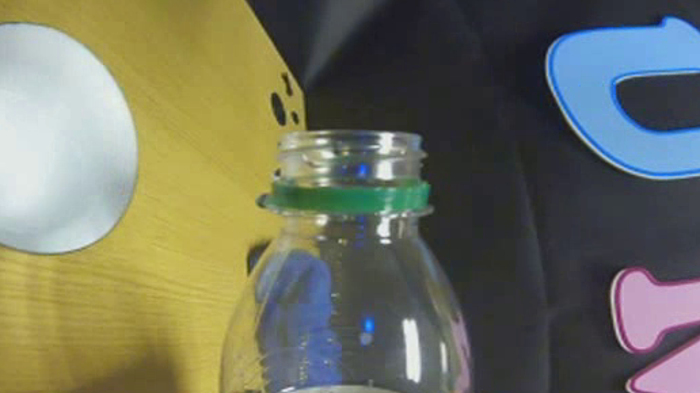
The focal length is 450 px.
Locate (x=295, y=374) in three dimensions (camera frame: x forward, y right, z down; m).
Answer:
(0.086, -0.011, 0.042)

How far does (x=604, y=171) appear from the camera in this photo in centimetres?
48.6

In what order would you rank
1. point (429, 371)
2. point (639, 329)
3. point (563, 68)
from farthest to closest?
point (563, 68), point (639, 329), point (429, 371)

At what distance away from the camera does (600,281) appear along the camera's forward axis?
17.50 inches

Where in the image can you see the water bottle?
(343, 336)

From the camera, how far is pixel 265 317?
92mm

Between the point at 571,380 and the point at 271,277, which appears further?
the point at 571,380

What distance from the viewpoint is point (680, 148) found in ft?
1.426

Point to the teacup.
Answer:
[23, 137]

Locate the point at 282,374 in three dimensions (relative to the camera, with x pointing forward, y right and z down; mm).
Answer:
(87, -14, 42)

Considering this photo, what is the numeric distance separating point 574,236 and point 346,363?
47.7 centimetres

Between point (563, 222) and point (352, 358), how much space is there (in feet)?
1.581

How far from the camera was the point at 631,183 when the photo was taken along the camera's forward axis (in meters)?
0.463

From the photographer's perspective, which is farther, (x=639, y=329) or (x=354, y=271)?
(x=639, y=329)

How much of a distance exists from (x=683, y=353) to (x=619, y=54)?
0.440 m

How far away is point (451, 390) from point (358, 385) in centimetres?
2.3

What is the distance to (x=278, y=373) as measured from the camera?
0.087m

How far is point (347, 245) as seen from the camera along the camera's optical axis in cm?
9.2

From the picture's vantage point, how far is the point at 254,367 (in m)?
0.089
